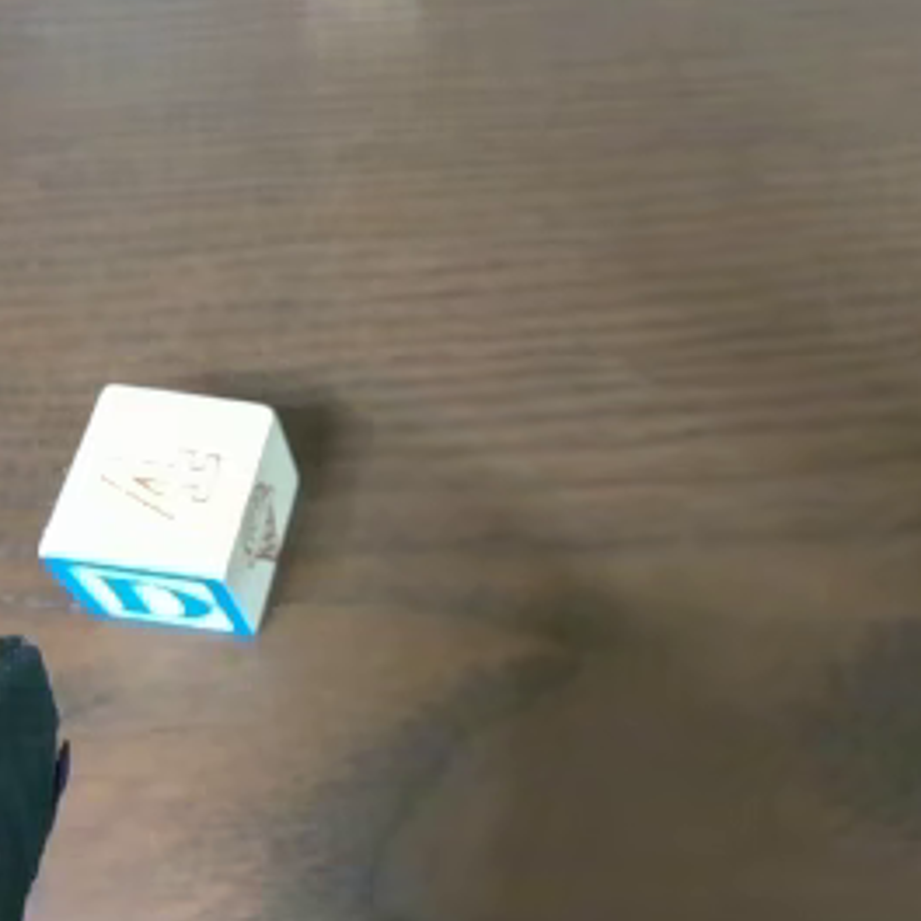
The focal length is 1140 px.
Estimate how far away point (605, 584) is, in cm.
20.5
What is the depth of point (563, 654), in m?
0.198
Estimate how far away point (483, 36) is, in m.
0.281
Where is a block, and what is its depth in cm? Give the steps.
Position in the image: (172, 507)
Edge pixels: (66, 481), (283, 535)
Span in the image = √((283 − 66)² + (535 − 481)²) = 224 px
Real span ≈ 3.5 cm
Depth = focal length × real span / span in the image = 1140 × 3.5 / 224 = 17.8 cm
